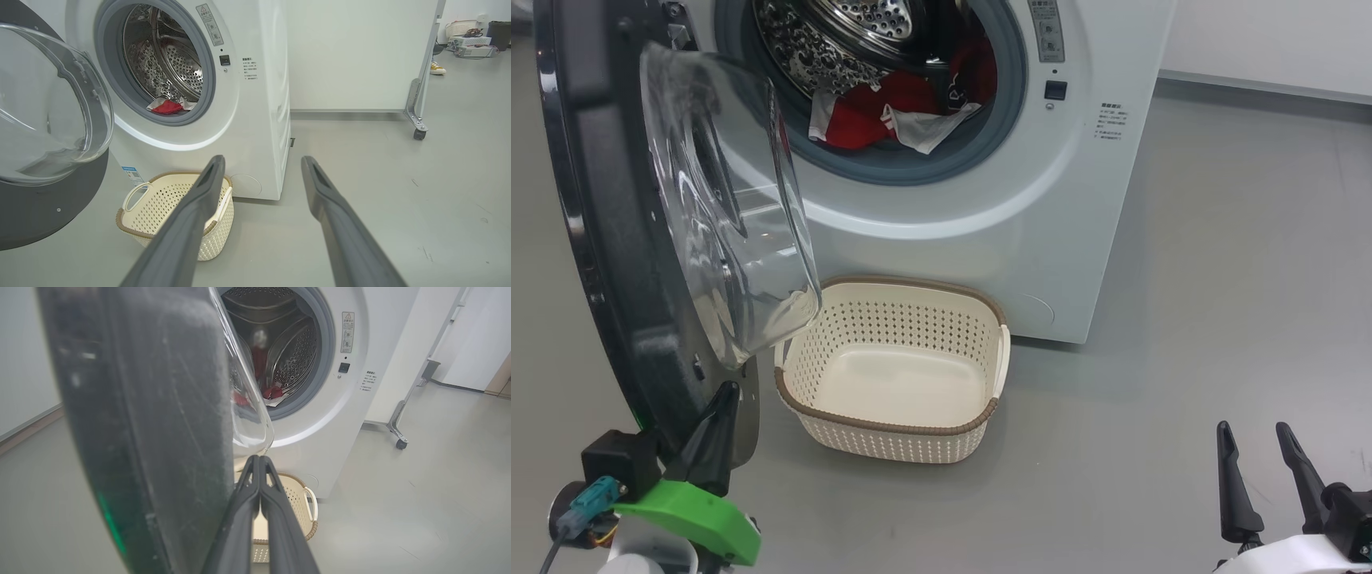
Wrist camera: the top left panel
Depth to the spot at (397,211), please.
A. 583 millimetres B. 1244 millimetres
A.
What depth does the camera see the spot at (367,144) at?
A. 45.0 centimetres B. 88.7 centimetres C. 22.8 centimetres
B.
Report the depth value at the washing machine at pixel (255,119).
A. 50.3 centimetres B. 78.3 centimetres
A.
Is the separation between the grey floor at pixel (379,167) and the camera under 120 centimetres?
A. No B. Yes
B.
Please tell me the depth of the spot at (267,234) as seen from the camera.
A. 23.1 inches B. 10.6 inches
A.
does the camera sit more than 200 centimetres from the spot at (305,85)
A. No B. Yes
A.
